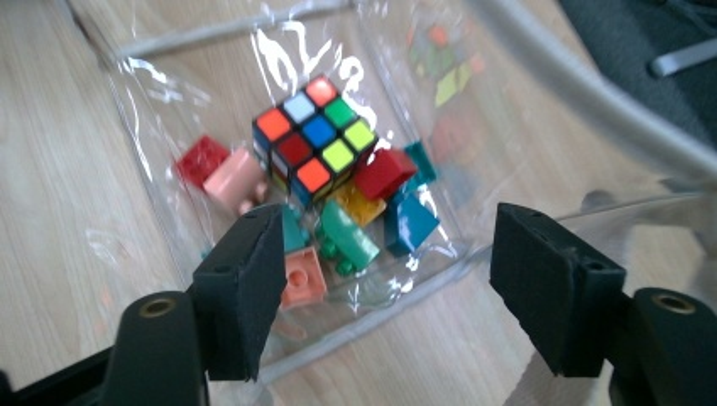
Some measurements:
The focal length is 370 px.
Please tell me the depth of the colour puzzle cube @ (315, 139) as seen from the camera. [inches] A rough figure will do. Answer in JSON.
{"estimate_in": 8}
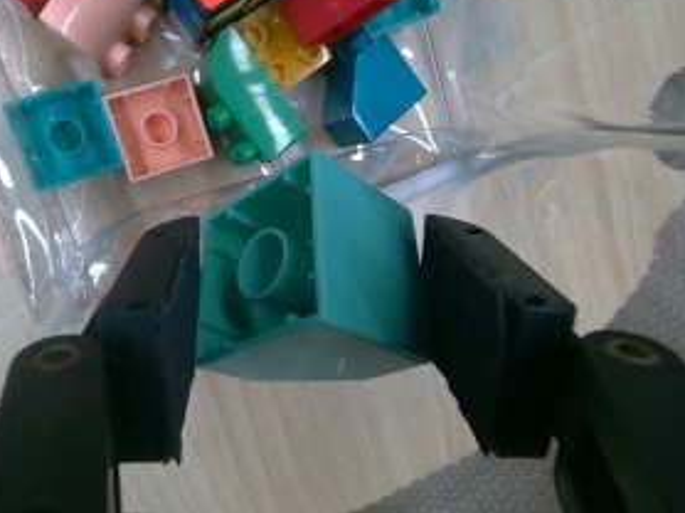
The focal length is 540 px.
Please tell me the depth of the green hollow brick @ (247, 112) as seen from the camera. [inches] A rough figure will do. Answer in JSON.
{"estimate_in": 7}
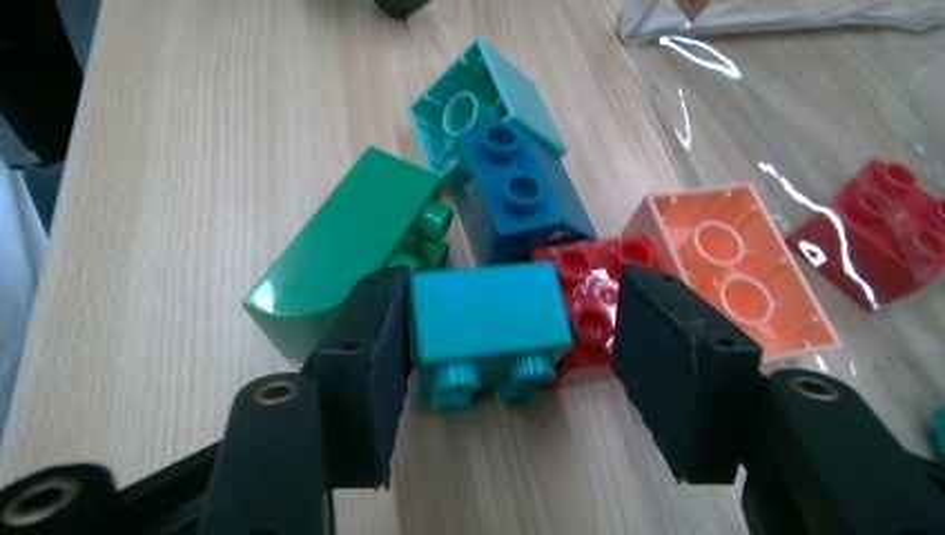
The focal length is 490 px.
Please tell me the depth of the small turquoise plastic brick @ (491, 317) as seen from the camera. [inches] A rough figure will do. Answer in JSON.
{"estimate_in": 4}
